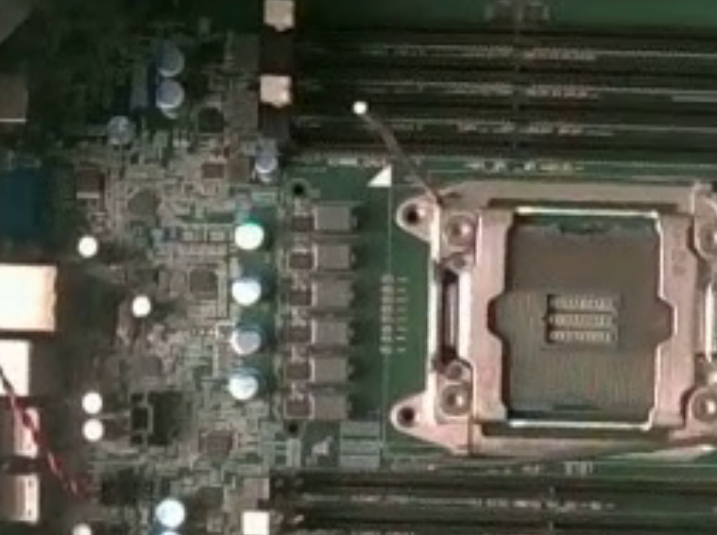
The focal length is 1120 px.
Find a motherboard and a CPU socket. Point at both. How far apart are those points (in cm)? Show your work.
Motherboard: pixel (548, 394), depth ≈ 31.5 cm
CPU socket: pixel (579, 309), depth ≈ 31.3 cm
Offset in the image plane ≈ 2.5 cm
Depth offset = 31.5 − 31.3 = 0.2 cm
Straight-line distance = √(offset in the image plane² + depth offset²) = √(2.5² + 0.2²) = 2.5 cm
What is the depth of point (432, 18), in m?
0.31
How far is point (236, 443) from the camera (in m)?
0.32
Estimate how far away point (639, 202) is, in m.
0.31
